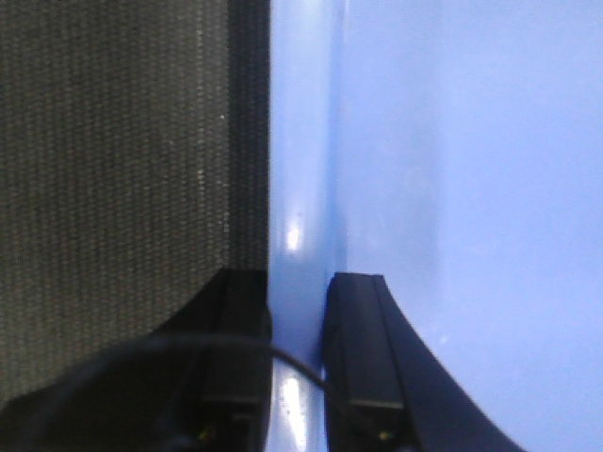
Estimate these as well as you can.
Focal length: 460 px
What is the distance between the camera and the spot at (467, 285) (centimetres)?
It's roughly 13.6 cm from the lens.
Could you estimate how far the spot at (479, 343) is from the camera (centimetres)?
13.8 cm or so.
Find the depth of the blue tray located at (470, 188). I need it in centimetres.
Somewhere near 13.3 cm.
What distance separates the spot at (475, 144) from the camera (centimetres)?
Roughly 13.2 cm.
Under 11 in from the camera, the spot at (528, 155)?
yep
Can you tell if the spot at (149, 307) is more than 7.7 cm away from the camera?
yep
